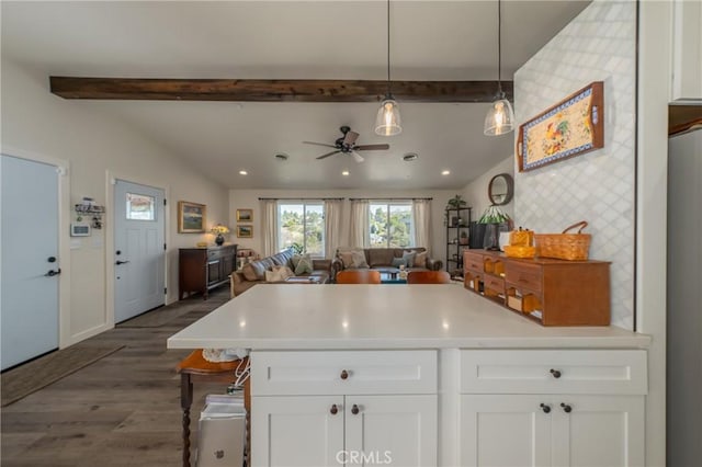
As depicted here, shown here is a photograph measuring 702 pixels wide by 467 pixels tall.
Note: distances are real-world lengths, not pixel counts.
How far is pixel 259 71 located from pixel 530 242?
2.99m

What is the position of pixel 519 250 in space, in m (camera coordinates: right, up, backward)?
(0.81, -0.08, -1.25)

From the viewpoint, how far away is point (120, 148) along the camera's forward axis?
3650 millimetres

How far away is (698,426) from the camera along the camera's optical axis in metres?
0.98

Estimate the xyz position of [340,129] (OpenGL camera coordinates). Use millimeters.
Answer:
(-161, 1604, -4008)

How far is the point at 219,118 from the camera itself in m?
3.83

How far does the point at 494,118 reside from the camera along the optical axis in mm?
1527

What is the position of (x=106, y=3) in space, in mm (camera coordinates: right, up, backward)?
(-1765, 1662, -1874)

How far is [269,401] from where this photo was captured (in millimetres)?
961

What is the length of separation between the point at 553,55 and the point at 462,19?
93 cm

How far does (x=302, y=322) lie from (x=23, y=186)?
3.38 meters

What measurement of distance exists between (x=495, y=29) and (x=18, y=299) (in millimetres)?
4861

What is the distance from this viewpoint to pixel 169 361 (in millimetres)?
2637

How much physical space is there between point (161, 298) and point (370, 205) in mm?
5001

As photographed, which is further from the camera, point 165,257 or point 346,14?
point 165,257

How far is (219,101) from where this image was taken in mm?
3197

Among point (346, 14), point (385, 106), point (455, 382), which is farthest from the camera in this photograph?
point (346, 14)

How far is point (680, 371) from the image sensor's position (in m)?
1.01

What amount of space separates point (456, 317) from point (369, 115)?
3333 millimetres

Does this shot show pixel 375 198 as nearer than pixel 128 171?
No

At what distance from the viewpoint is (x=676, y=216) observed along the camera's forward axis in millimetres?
1027

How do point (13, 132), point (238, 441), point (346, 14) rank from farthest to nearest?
point (13, 132) > point (346, 14) > point (238, 441)

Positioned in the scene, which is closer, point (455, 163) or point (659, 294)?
point (659, 294)
